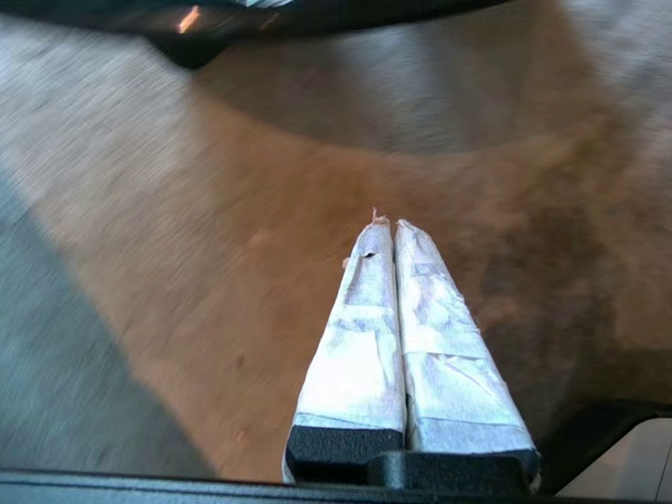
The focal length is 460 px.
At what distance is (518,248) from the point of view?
0.616 m

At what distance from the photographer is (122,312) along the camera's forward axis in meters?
0.632

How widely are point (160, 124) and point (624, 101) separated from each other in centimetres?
67.1

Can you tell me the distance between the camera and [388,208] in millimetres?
630

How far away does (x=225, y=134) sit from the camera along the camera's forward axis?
2.167ft

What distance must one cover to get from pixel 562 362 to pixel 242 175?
0.508m

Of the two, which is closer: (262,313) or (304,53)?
(262,313)

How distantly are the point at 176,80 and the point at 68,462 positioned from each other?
552 millimetres

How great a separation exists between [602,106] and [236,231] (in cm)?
55.1

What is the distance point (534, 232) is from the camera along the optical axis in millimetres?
618

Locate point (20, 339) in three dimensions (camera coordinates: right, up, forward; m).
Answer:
(-0.437, -0.121, 0.634)

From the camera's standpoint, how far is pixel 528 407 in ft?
1.925

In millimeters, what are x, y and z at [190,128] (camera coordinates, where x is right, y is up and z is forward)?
(-211, 179, 665)

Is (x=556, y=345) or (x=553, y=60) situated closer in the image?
(x=556, y=345)

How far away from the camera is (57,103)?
26.86 inches

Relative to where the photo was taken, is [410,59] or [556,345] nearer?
[556,345]

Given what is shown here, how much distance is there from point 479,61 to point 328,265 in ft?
1.211

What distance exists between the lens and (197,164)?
65.6cm

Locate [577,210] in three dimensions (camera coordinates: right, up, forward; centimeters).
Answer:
(33.5, 5.8, 61.9)

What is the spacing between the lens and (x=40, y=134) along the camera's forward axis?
676 mm

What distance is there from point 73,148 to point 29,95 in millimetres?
112
